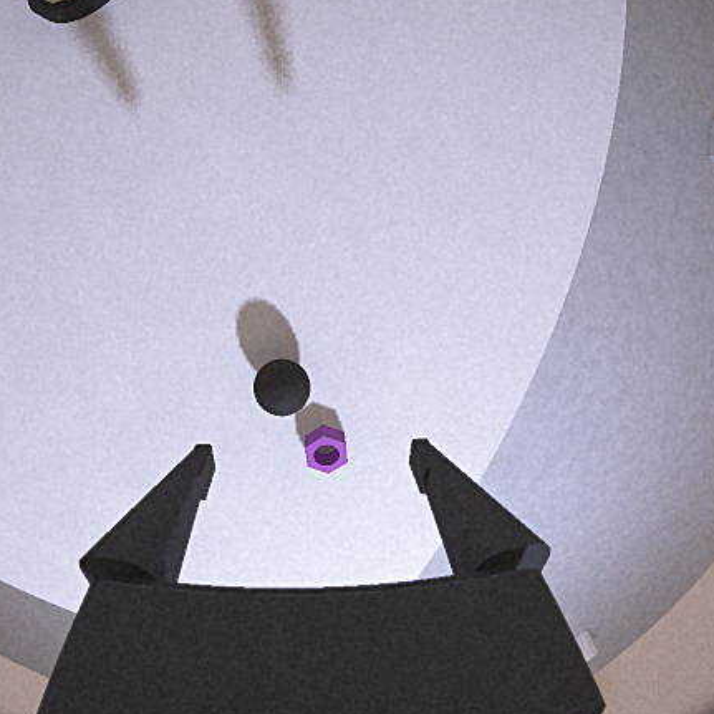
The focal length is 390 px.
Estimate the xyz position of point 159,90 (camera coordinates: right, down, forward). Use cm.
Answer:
(-12.5, -18.3, 19.3)

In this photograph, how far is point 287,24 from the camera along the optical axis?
18.8 centimetres

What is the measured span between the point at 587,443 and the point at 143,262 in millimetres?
1614

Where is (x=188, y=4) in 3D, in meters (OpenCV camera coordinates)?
(-0.105, -0.247, 0.169)

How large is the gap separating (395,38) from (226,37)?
0.11 meters

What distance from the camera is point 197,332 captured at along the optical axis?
0.854 feet

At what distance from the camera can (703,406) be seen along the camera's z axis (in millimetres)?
1416

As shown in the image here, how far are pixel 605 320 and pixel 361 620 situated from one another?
1.40m

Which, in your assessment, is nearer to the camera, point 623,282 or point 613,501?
point 623,282

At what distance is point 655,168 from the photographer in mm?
969

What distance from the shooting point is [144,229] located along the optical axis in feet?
0.75

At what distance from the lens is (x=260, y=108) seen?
0.21 m

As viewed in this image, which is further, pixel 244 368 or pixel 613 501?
pixel 613 501

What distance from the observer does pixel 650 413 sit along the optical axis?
1.36m

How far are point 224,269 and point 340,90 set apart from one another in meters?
0.14

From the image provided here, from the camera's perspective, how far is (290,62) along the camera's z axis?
0.20 meters

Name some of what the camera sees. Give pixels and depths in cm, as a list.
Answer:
- nut [330, 458]: 30.4 cm
- ball [282, 386]: 24.3 cm

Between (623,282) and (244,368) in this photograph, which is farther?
(623,282)
